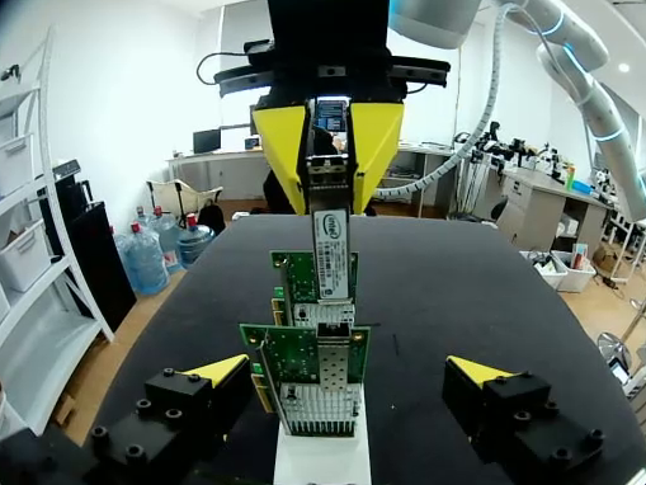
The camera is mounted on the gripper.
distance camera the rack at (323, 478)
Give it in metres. Measured from the camera, the rack at (323, 478) is 0.153 metres away.
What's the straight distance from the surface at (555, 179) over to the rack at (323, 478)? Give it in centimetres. From the surface at (555, 179) to the rack at (323, 478) it is 304.8 centimetres.
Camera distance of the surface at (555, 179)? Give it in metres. Relative to the camera, the surface at (555, 179) sits at a depth of 1.898 metres.
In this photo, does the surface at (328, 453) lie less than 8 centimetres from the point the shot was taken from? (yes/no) no
